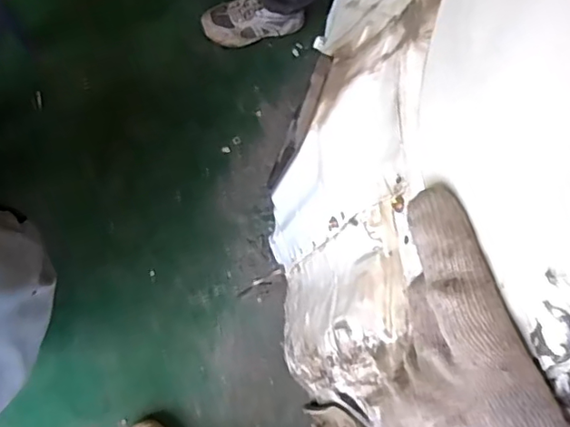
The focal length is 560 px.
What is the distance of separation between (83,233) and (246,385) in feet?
1.554

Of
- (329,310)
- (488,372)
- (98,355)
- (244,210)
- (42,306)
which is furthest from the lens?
(244,210)

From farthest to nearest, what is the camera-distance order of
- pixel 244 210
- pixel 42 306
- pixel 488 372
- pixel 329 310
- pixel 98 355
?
pixel 244 210
pixel 98 355
pixel 42 306
pixel 329 310
pixel 488 372

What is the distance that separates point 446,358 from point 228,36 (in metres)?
1.246

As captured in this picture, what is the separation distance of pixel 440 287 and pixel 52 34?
1275mm

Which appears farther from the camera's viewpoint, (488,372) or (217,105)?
(217,105)

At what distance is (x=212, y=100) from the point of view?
134.6 cm

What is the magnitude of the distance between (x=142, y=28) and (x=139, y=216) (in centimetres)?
46.9

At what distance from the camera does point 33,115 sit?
122.8 centimetres

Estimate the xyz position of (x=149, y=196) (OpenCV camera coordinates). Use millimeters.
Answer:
(-317, -40, 1270)

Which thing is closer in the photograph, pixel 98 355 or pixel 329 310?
pixel 329 310

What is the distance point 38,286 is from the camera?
754mm

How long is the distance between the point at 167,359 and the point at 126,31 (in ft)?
2.557

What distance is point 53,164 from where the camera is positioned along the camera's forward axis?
1215mm

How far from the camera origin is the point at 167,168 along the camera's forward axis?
51.34 inches

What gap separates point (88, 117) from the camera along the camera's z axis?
1.274 metres

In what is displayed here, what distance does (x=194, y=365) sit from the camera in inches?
46.09

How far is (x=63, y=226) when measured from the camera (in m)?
1.162

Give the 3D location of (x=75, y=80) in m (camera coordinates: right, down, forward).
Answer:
(-0.504, -0.321, 1.283)

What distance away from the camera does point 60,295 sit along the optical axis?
1133 millimetres

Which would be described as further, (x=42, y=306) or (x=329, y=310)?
(x=42, y=306)

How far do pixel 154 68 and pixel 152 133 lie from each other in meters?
0.165

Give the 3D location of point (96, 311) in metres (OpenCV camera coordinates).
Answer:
(-0.405, 0.210, 1.163)
